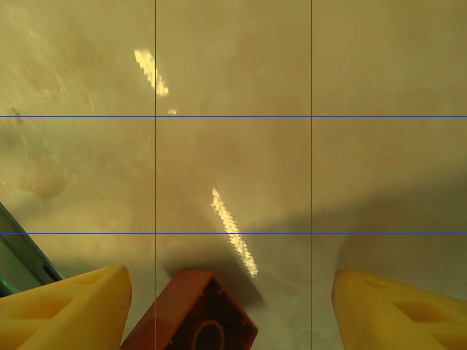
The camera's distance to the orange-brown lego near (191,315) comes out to 0.08 metres.
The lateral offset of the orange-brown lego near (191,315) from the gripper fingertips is 0.01 metres left.
